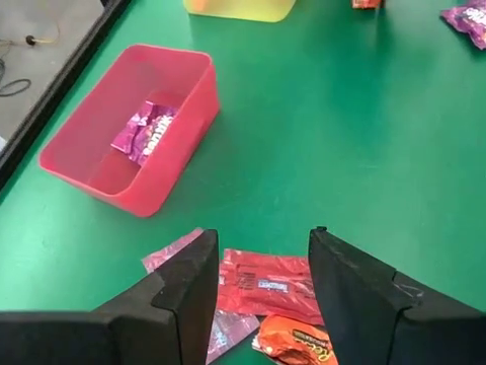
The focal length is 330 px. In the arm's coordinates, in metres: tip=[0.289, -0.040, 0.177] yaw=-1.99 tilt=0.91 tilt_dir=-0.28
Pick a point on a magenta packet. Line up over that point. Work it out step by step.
Magenta packet: pixel (146, 129)
Where the gripper would land: (290, 323)
Offset right in the image ≈ -0.150 m
Offset up in the image ≈ 0.220 m
Image right, in the arm's axes = (cos(yaw), sin(yaw)) = (cos(-1.99), sin(-1.99)) = (-0.407, -0.913)
Image up, in the arm's axes = (-sin(yaw), cos(yaw)) = (0.913, -0.407)
Move = offset right × image right + offset up × image up = -0.150 × (-0.407, -0.913) + 0.220 × (0.913, -0.407) = (0.262, 0.047) m
Target = tip + move = (0.289, -0.040) + (0.262, 0.047) = (0.551, 0.007) m
Length of the move = √(0.262² + 0.047²) = 0.266 m
Lined up before the move (within 0.02 m)? 0.266 ≥ 0.02, so no
